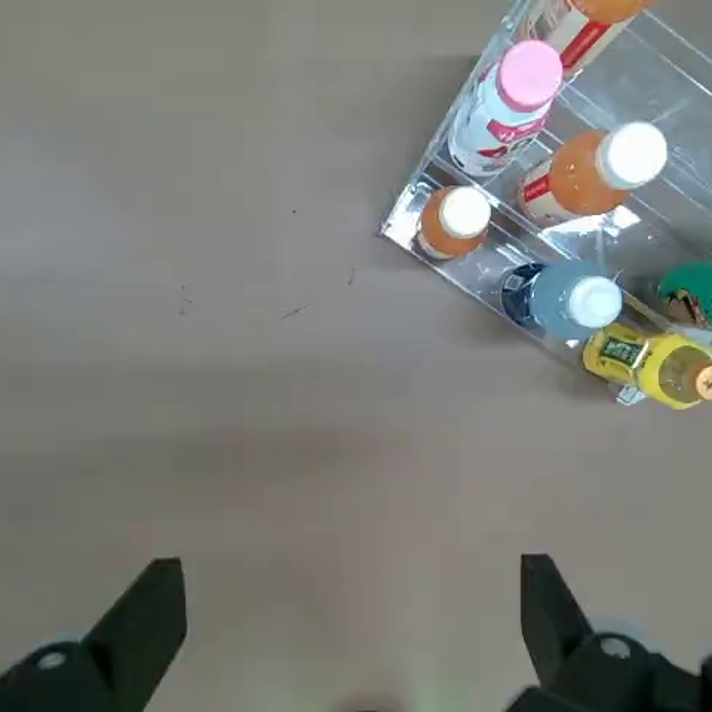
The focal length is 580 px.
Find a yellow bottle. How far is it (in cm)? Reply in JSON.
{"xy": [669, 367], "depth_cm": 49.3}
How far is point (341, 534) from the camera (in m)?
0.700
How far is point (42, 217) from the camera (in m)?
0.649
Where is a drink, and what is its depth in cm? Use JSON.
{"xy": [589, 177], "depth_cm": 39.1}
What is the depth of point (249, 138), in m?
0.639
